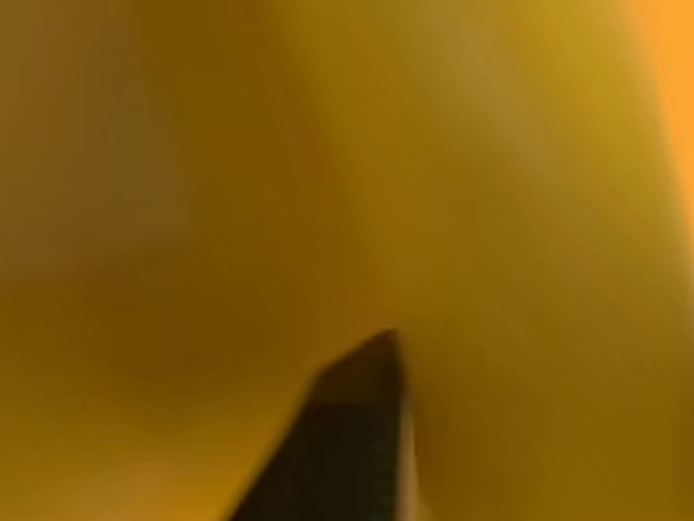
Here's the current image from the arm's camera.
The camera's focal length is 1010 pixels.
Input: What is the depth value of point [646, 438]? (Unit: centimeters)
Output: 10.8 centimeters, roughly.
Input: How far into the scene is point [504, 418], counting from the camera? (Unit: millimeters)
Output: Around 108 millimeters.
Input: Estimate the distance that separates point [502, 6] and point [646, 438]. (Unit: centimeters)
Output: About 4.9 centimeters.
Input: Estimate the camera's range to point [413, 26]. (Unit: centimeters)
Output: Close to 10.1 centimeters.
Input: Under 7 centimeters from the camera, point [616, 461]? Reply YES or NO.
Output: NO
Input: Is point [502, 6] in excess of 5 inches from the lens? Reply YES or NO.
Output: NO
